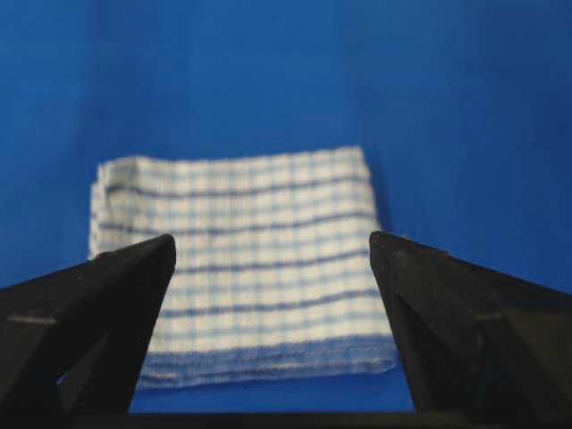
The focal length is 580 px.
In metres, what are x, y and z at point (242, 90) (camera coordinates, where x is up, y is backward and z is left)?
(0.098, -0.430, 0.029)

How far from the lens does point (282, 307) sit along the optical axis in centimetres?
32.7

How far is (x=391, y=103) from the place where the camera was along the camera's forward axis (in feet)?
1.396

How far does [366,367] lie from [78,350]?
24.3cm

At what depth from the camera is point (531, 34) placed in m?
0.470

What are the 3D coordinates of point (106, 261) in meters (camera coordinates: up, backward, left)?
(-0.008, -0.120, 0.036)

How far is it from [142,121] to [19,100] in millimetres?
94

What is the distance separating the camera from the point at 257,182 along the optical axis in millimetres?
370

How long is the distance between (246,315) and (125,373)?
0.199m

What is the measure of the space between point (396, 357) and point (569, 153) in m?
0.203

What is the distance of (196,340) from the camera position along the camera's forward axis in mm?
319

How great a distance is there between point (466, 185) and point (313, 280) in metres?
0.130

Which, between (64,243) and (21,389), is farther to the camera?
(64,243)

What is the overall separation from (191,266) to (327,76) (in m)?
0.190

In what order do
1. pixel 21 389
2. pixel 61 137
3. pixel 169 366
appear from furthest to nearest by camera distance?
pixel 61 137 → pixel 169 366 → pixel 21 389

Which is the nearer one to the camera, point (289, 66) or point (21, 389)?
point (21, 389)

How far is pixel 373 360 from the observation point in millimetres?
314

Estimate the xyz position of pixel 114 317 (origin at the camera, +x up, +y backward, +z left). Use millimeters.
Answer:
(-18, -111, 32)

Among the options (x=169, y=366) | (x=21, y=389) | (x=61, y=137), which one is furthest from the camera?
(x=61, y=137)

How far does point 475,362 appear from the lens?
91 mm

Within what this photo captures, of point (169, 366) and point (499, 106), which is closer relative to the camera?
point (169, 366)

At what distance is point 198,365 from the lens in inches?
12.30

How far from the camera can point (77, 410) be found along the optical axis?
0.107 meters
